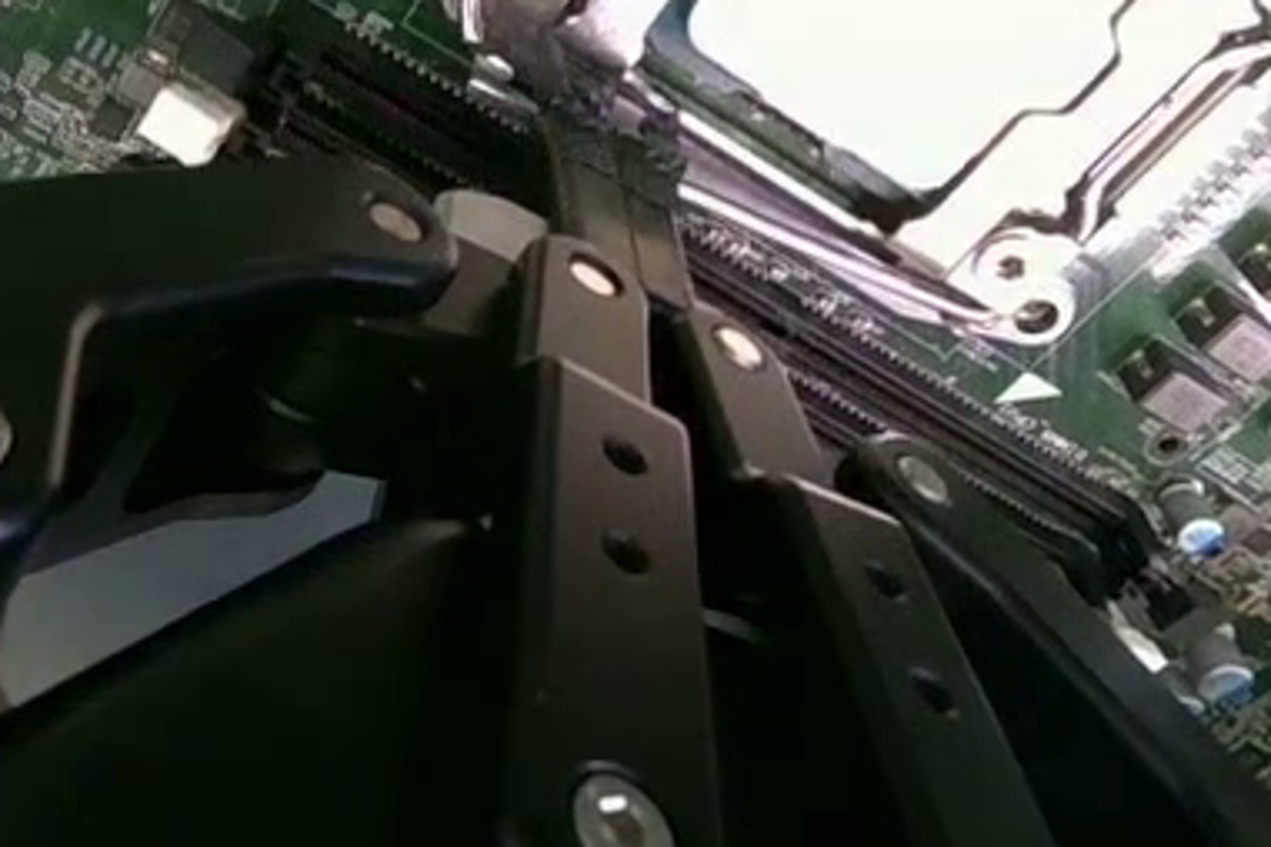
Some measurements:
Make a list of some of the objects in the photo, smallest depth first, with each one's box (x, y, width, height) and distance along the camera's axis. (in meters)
1. black memory slot: [240, 13, 911, 564]; 0.156 m
2. silver capacitor: [1154, 477, 74, 80]; 0.181 m
3. silver capacitor: [1181, 624, 73, 83]; 0.197 m

